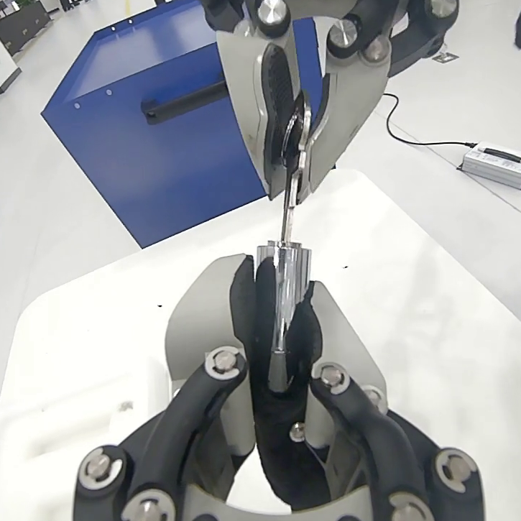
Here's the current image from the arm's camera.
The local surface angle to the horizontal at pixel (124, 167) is 90 degrees.
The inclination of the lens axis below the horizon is 42 degrees.
